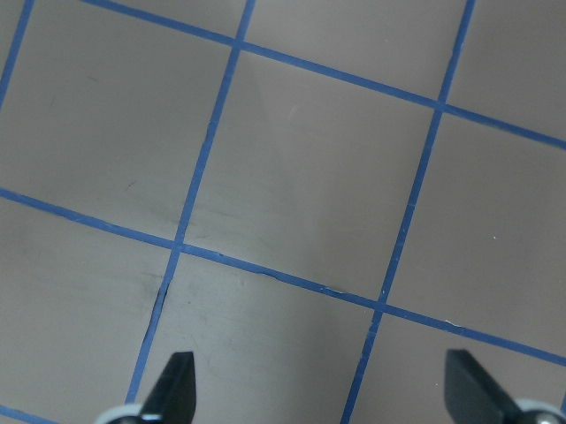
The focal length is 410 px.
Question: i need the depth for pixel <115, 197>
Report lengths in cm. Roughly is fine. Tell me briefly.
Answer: Maybe 46 cm.

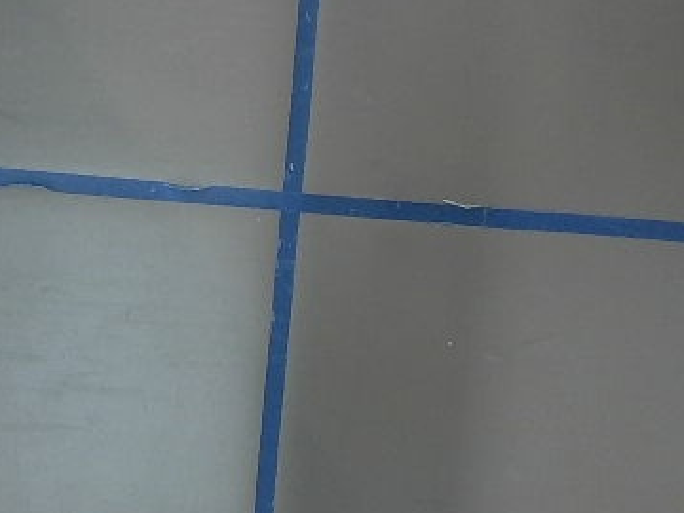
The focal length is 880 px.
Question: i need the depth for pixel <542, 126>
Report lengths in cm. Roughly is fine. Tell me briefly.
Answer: Maybe 45 cm.

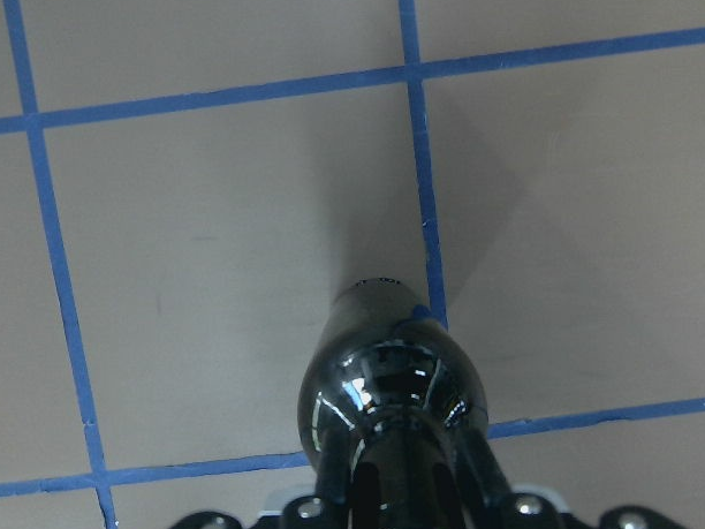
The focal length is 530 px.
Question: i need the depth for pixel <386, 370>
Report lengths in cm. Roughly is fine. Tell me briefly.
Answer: Maybe 19 cm.

